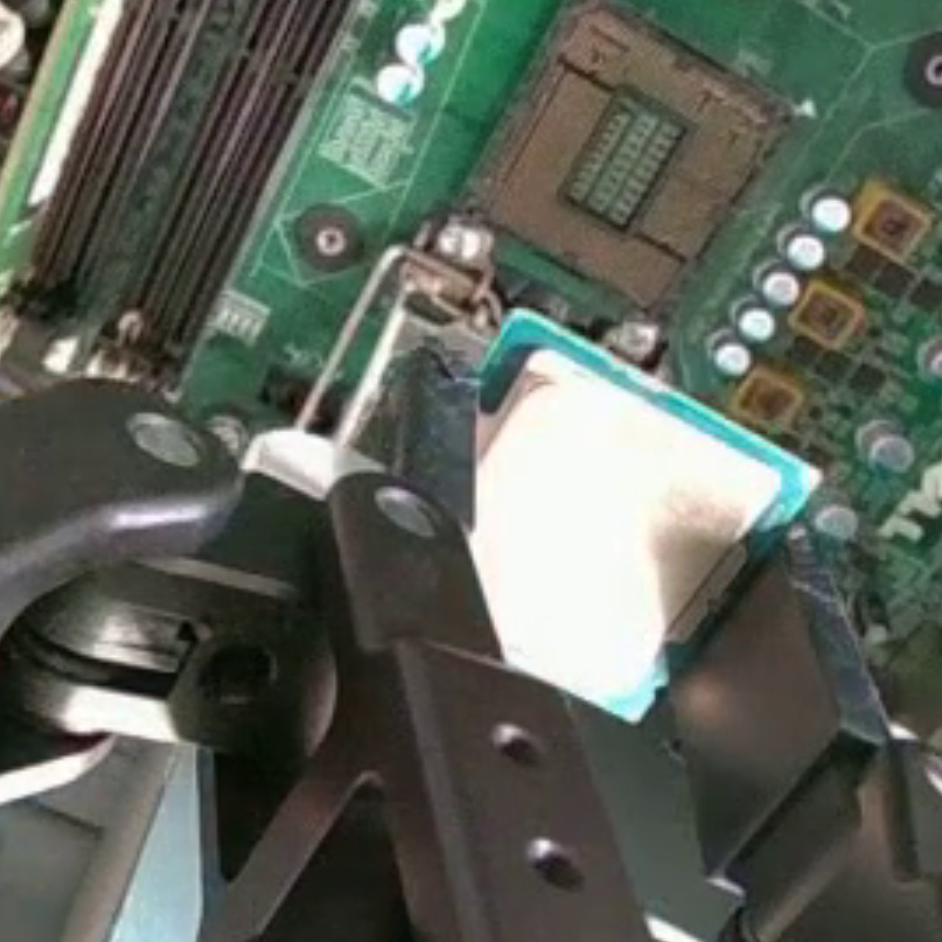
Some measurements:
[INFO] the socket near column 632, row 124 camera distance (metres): 0.232
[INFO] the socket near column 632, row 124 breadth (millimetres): 42
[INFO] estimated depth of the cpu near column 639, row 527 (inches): 5.9
